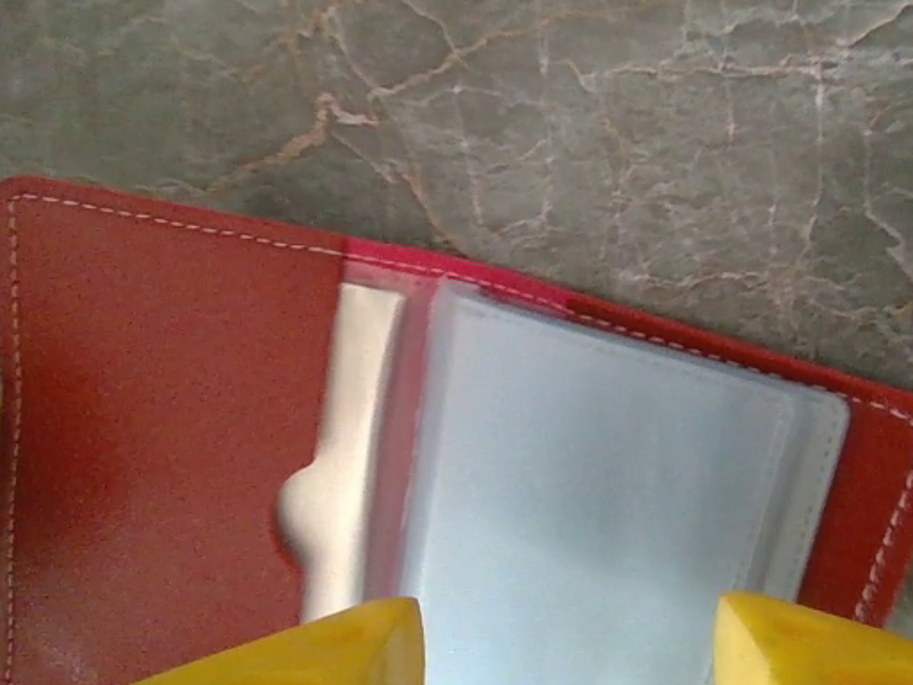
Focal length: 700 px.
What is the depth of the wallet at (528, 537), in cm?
11.9
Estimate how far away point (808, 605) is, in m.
0.104
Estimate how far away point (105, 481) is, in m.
0.127
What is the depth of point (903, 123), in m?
0.090
